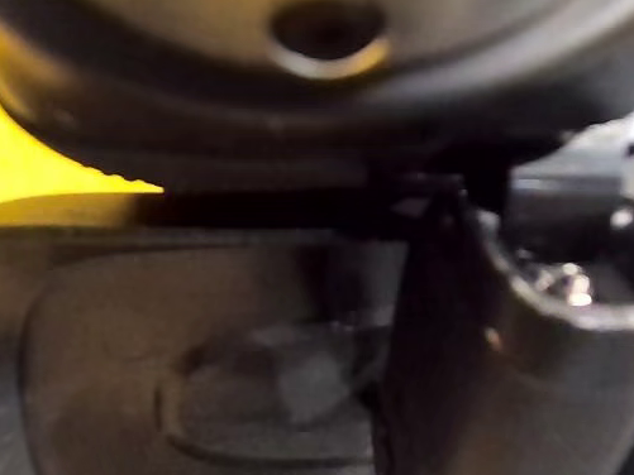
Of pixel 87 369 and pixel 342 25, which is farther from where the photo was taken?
pixel 87 369

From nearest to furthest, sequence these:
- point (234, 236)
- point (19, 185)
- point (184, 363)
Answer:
point (234, 236)
point (184, 363)
point (19, 185)

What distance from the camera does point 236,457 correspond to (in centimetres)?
11.0

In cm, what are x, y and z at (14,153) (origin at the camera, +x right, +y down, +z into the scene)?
(-12.9, -3.5, 16.4)

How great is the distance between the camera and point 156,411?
0.10 m

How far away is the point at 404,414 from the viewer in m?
0.07

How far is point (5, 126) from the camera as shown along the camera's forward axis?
0.547ft

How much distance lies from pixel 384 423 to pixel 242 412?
0.04 meters

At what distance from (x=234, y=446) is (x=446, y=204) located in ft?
0.31

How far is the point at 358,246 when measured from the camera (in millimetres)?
94

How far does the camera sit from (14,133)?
16.9cm

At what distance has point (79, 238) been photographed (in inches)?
2.94

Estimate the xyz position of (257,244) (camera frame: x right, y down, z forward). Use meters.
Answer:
(-0.014, 0.002, 0.087)

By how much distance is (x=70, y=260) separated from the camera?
9.2 cm

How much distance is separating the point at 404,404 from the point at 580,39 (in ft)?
0.21

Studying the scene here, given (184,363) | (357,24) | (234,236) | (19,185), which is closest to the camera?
(357,24)

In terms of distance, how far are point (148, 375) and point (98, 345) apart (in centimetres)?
1.5

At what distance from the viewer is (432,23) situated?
1.73 inches

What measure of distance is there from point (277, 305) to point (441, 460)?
5.3 centimetres

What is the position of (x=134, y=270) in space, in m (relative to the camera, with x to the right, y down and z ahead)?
(-0.046, 0.009, 0.095)

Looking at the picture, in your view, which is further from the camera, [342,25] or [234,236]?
[234,236]

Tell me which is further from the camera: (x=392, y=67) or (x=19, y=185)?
(x=19, y=185)

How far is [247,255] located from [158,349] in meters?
0.04
